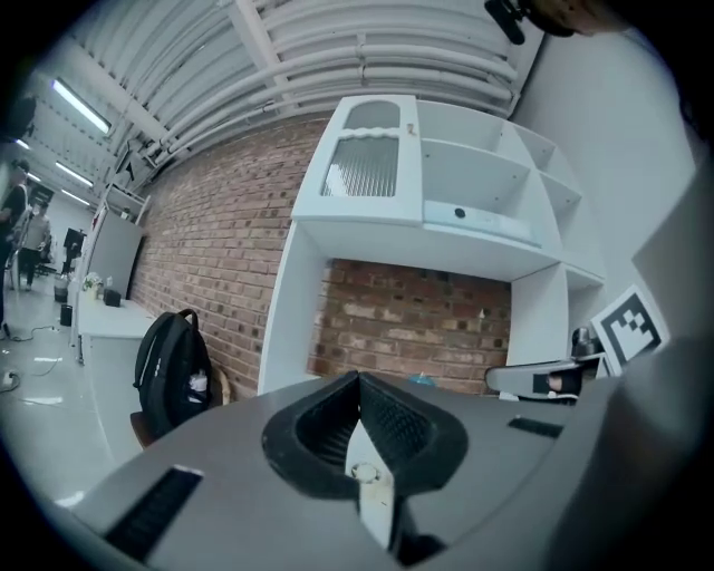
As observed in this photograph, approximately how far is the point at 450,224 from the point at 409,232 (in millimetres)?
91

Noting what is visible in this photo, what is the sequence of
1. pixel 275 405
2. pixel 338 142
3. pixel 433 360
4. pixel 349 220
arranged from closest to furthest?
1. pixel 275 405
2. pixel 349 220
3. pixel 338 142
4. pixel 433 360

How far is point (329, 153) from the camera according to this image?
40.7 centimetres

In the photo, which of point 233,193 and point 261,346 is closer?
point 261,346

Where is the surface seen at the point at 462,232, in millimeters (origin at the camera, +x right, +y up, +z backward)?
(232, 118, -326)

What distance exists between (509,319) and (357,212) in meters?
0.72

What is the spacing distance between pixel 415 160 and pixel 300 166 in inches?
30.80

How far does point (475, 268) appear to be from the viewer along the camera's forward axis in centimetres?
47.6

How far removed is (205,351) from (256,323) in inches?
10.04

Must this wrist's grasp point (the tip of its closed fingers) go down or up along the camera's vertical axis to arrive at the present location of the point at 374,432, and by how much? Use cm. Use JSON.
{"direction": "down", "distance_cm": 3.7}

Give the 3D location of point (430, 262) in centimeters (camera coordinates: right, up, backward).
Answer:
(23.5, 7.6, -51.3)

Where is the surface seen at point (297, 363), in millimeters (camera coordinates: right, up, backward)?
(-182, -237, -482)

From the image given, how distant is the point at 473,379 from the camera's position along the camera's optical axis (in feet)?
1.73

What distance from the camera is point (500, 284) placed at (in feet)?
1.91

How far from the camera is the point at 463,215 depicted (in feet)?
1.07

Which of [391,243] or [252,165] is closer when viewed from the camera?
[391,243]

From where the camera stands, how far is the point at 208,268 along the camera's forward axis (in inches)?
31.98

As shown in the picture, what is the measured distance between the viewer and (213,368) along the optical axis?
61.9cm

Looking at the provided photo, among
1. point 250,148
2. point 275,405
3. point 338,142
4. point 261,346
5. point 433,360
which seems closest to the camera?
point 275,405

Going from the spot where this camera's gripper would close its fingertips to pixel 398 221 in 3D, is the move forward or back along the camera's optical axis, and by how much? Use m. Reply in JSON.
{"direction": "forward", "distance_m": 0.227}

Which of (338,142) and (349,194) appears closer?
(349,194)

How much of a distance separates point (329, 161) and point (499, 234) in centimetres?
46.8

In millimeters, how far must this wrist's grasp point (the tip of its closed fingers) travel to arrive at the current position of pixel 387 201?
341

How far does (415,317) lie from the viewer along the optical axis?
0.61 m

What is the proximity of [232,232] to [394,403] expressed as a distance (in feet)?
3.66

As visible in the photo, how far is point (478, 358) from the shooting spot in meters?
0.54

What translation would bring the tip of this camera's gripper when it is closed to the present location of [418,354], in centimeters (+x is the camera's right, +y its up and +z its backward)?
(22.2, -19.7, -47.0)
